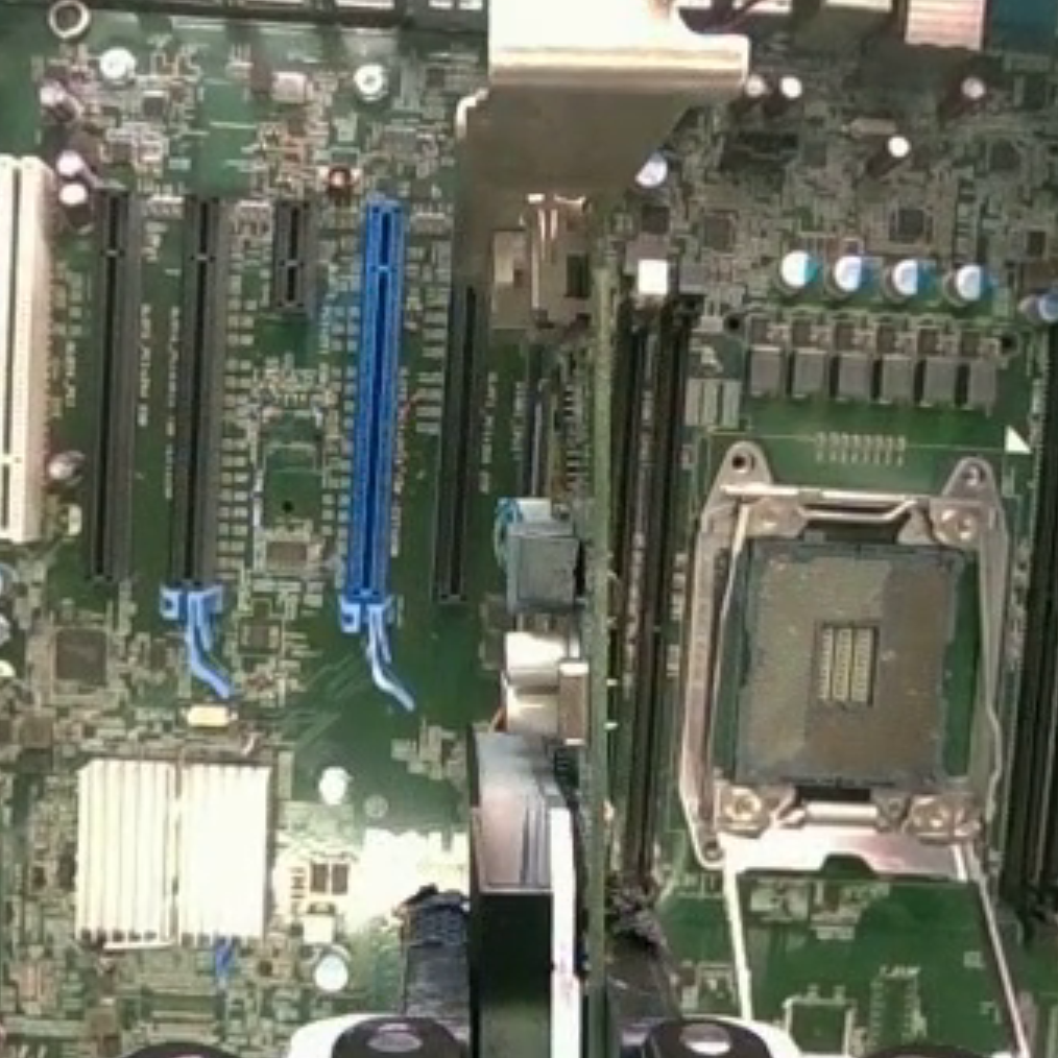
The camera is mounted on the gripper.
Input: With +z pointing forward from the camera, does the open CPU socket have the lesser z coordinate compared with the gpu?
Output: no
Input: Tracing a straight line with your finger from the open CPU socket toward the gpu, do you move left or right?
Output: left
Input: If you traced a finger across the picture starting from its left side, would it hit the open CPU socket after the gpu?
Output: yes
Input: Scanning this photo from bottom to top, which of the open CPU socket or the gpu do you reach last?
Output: the open CPU socket
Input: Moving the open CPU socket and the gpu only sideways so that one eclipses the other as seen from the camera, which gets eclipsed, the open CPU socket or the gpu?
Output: the open CPU socket
